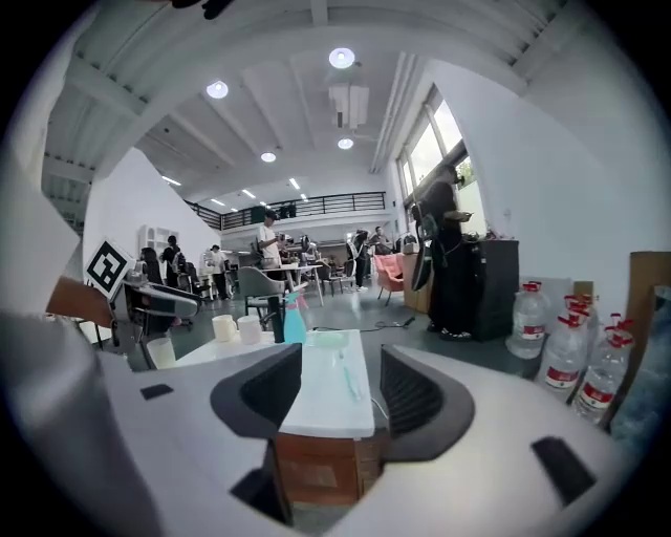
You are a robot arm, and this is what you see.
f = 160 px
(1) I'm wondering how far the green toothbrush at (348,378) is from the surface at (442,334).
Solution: 137 cm.
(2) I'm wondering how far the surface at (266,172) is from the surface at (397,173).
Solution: 546 cm.
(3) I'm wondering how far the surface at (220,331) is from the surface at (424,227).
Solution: 155 cm.
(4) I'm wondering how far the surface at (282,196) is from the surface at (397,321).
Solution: 700 cm.
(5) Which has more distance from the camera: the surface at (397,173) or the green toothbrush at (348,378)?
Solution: The surface at (397,173).
